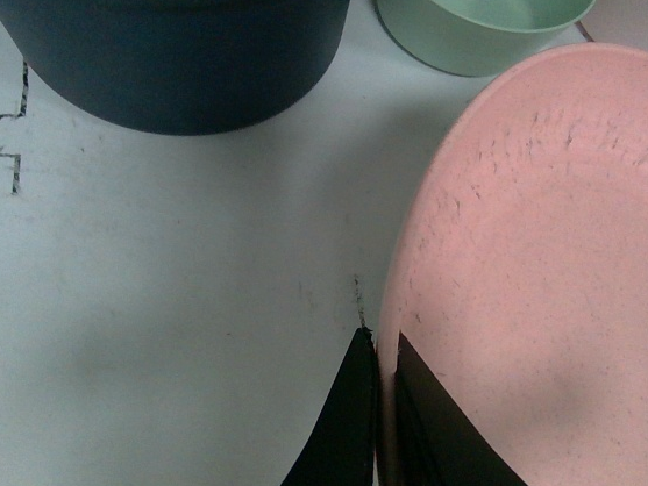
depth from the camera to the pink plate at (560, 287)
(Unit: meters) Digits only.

0.148

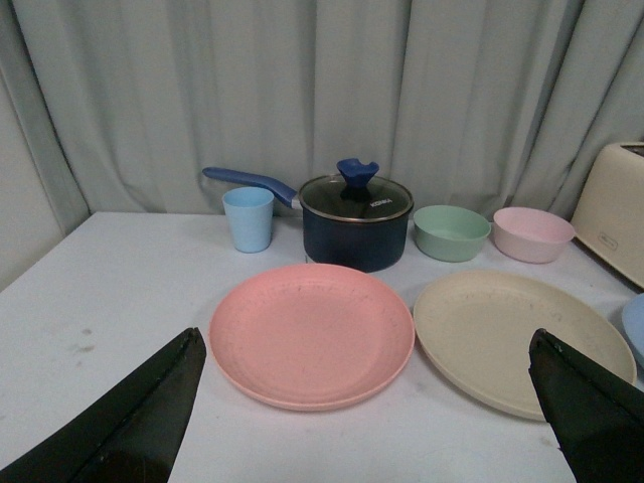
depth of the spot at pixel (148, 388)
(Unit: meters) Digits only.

0.076

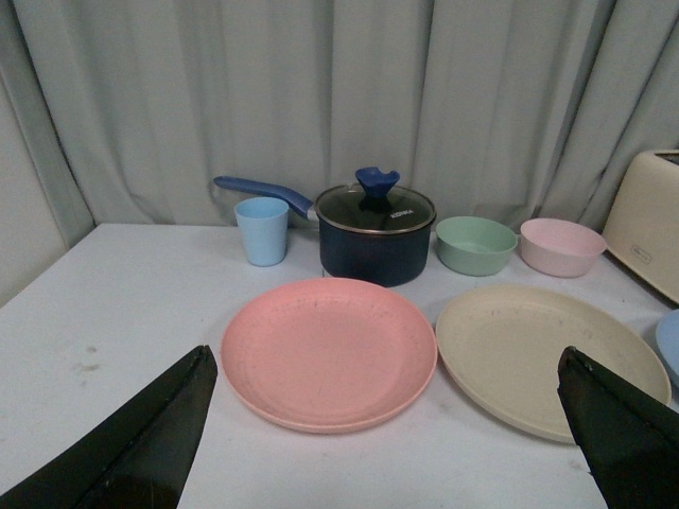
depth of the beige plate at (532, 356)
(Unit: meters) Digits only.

0.461

